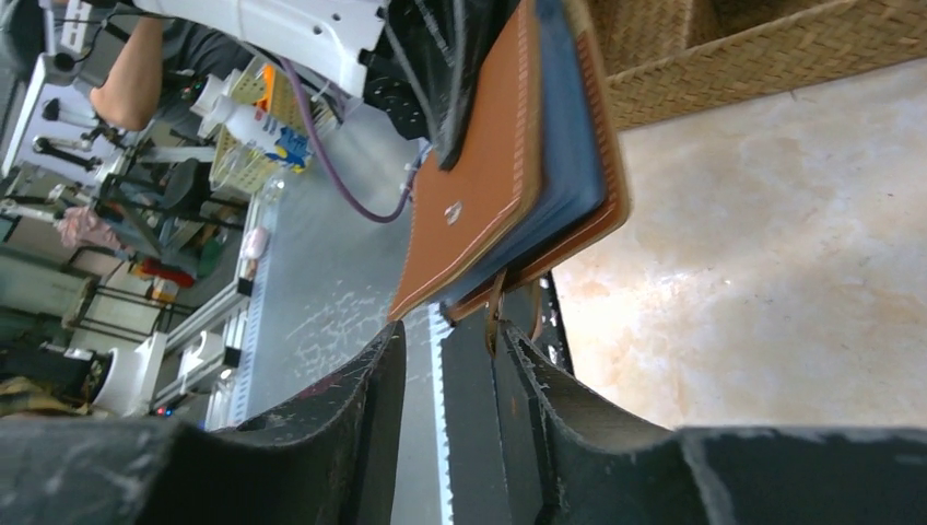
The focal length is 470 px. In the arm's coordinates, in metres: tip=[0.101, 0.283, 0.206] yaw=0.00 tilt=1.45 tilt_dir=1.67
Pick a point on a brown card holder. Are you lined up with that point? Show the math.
Brown card holder: at (474, 199)
Going straight down, the gripper lands at: (669, 434)
Gap right in the image ≈ 0.027 m (measured in the arm's xy plane; from this camera angle, the point appears left of the landing spot)
Gap up in the image ≈ 0.026 m
Image right, in the arm's axes = (cos(yaw), sin(yaw)) = (cos(0.00), sin(0.00)) = (1.000, 0.000)
Image up, in the arm's axes = (-sin(yaw), cos(yaw)) = (0.000, 1.000)
Move = gap right × image right + gap up × image up = 0.027 × (1.000, 0.000) + 0.026 × (0.000, 1.000) = (0.027, 0.026) m
Target = tip + move = (0.101, 0.283) + (0.027, 0.026) = (0.128, 0.309) m
Distance to move = √(0.027² + 0.026²) = 0.037 m
Lined up (within 0.02 m)? 0.037 ≥ 0.02, so no
